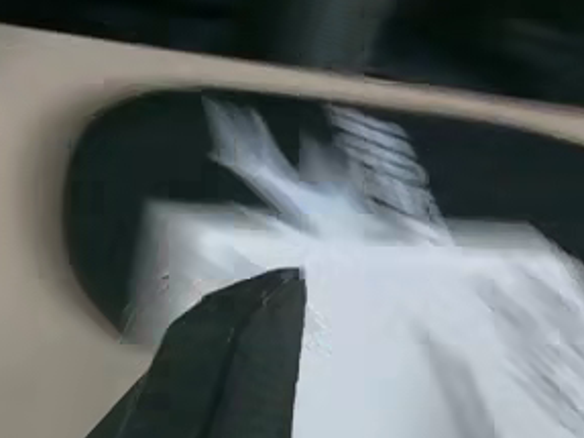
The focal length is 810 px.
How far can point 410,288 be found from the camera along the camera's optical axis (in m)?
0.21

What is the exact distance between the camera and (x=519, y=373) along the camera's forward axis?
199mm

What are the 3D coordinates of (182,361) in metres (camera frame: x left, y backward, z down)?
(0.010, -0.077, 0.013)

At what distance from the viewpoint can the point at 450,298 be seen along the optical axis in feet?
0.71

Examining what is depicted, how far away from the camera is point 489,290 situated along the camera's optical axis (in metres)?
0.22

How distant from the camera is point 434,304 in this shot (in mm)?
213

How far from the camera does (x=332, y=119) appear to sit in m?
0.42

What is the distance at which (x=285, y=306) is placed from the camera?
0.317 feet

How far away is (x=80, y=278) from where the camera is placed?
30.2 cm

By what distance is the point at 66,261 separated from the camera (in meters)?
0.31
